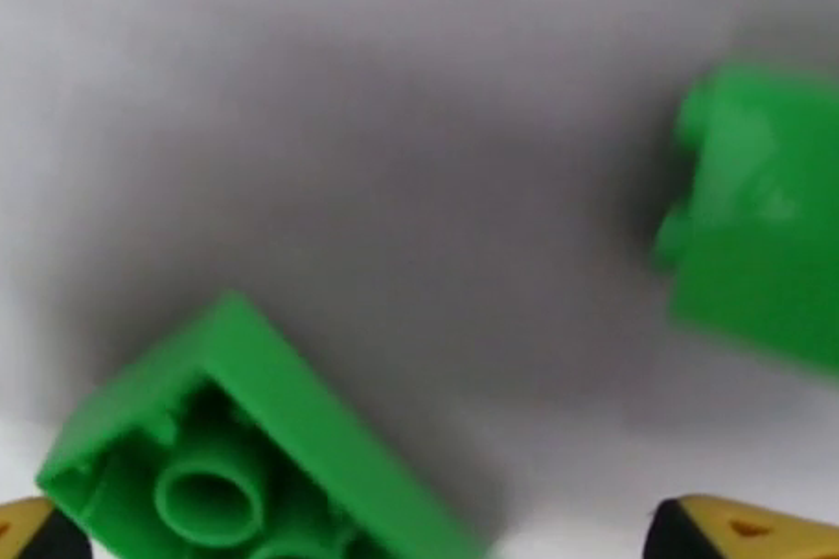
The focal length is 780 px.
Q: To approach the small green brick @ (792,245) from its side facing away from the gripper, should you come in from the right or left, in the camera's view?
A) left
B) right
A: B
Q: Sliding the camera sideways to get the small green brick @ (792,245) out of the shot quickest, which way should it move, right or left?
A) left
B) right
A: A
